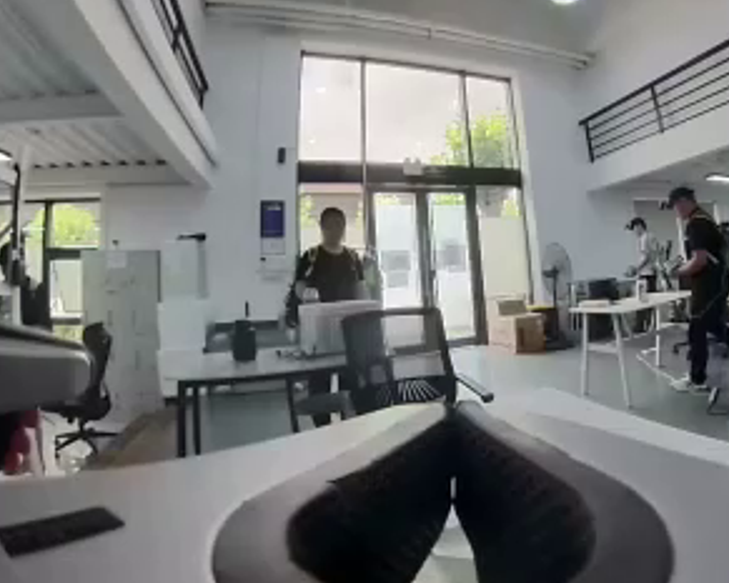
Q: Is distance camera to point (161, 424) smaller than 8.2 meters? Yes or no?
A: Yes
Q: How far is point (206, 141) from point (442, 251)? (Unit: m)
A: 3.50 meters
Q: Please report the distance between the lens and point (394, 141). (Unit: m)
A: 5.31 meters
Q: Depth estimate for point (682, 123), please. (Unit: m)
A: 3.61 meters
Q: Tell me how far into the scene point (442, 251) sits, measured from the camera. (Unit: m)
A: 5.58 meters
